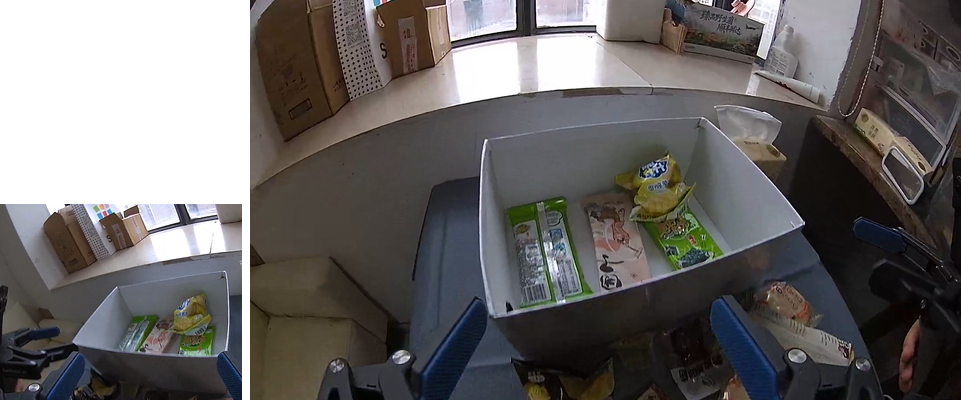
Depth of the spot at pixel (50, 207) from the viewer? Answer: About 93.1 cm
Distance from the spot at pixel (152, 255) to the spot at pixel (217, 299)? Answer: About 29.3 cm
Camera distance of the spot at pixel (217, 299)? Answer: About 30.6 cm
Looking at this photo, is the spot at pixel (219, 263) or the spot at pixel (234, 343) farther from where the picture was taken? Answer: The spot at pixel (219, 263)
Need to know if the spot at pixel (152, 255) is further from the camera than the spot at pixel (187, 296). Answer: Yes
